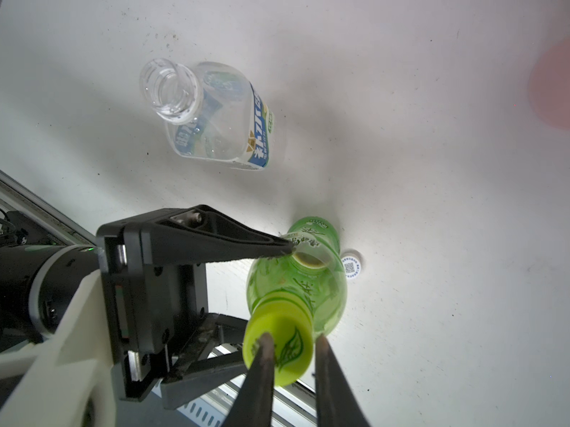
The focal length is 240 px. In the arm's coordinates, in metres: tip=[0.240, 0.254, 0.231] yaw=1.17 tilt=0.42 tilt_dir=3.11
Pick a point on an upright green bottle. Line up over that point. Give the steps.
Upright green bottle: pixel (328, 293)
Where the gripper would land: (292, 350)
Gap right in the image ≈ 0.014 m
Gap up in the image ≈ 0.003 m
Image right, in the arm's axes = (cos(yaw), sin(yaw)) = (cos(1.17), sin(1.17)) = (0.390, 0.921)
Image up, in the arm's axes = (-sin(yaw), cos(yaw)) = (-0.921, 0.390)
Move = gap right · image right + gap up · image up = 0.014 · (0.390, 0.921) + 0.003 · (-0.921, 0.390) = (0.003, 0.014) m
Target = tip + move = (0.240, 0.254) + (0.003, 0.014) = (0.243, 0.268) m
Length of the move = √(0.003² + 0.014²) = 0.014 m
Lined up before the move (within 0.02 m)? 0.014 < 0.02, so yes
